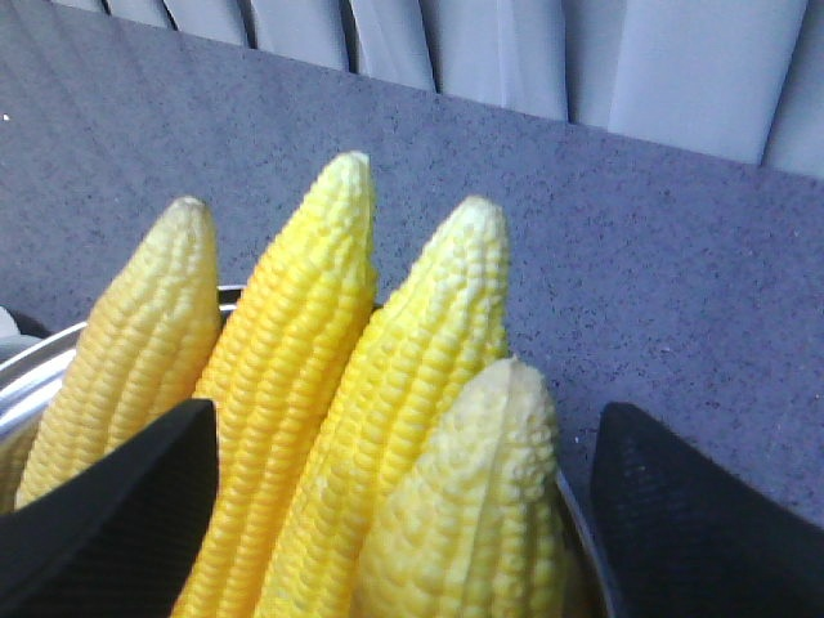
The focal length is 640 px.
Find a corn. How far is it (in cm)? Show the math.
Pixel: (147, 340)
Opposite edges: (79, 340), (191, 392)
Span in pixels = sqrt((191 - 79)**2 + (392 - 340)**2) = 123 px
Physical span ~ 3.8 cm
Depth = focal length * physical span / span in pixels = 640 * 3.8 / 123 = 19.8 cm
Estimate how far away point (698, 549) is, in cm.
8.7
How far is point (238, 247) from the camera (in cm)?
45.2
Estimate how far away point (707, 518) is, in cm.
8.4
